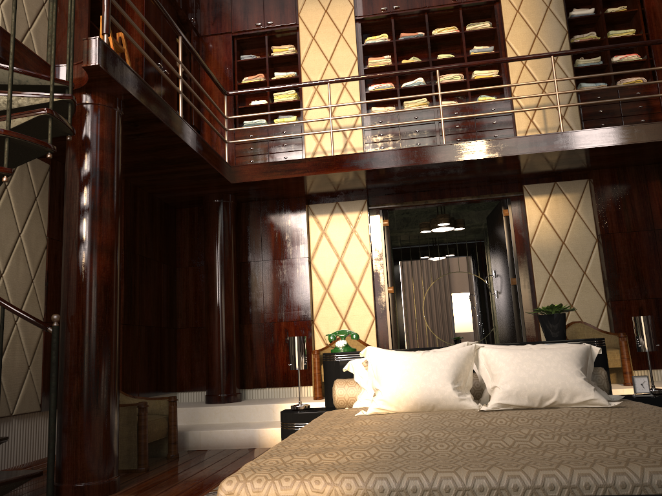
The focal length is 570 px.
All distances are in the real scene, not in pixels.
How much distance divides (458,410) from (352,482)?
120 centimetres

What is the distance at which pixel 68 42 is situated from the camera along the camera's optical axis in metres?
3.16

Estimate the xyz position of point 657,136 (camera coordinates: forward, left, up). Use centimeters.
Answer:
(464, -265, 90)

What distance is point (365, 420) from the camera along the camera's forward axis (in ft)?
7.26

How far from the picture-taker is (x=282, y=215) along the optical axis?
5682 millimetres

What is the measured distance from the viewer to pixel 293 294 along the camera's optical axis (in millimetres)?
5522

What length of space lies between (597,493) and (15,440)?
11.9 ft

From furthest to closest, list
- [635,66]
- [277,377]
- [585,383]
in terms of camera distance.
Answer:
[635,66] → [277,377] → [585,383]

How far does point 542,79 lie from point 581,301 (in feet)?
7.19

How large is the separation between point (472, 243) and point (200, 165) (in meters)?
4.02

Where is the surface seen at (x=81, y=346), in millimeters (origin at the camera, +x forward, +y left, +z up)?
(3017, 1311, -519)

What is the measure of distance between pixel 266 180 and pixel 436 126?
1.88 m

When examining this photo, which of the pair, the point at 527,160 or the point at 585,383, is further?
the point at 527,160

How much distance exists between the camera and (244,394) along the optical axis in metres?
5.45

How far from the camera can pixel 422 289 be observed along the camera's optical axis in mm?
7345

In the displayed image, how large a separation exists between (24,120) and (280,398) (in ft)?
11.5

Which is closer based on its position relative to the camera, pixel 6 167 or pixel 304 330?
pixel 6 167

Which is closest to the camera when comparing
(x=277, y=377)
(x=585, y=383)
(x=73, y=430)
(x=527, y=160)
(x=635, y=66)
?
(x=585, y=383)

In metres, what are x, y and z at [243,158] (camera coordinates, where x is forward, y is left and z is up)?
(6.01, 0.92, 0.94)

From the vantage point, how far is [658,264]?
508 centimetres

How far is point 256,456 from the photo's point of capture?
3.90m

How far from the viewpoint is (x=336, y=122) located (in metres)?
5.88

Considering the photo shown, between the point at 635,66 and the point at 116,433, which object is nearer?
the point at 116,433
